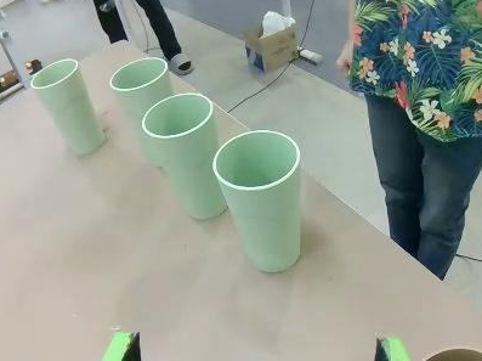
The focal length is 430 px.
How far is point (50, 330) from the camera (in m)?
0.525
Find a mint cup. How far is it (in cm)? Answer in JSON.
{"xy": [256, 165], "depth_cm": 48.5}
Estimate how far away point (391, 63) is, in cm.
70.3
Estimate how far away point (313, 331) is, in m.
0.461
